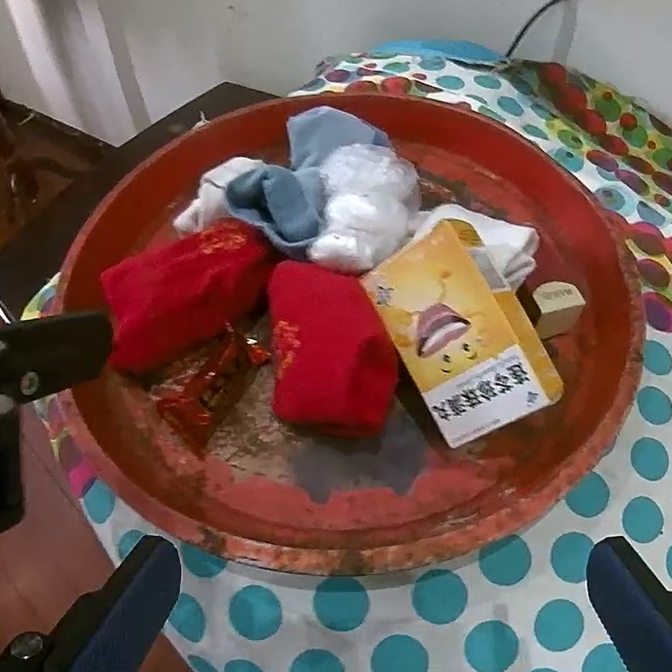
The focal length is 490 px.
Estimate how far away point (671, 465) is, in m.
0.230
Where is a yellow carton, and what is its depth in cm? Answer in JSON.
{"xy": [471, 350], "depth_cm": 19.6}
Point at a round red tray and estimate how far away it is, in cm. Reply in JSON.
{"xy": [277, 496], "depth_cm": 21.8}
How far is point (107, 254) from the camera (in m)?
0.266
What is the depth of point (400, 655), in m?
0.189
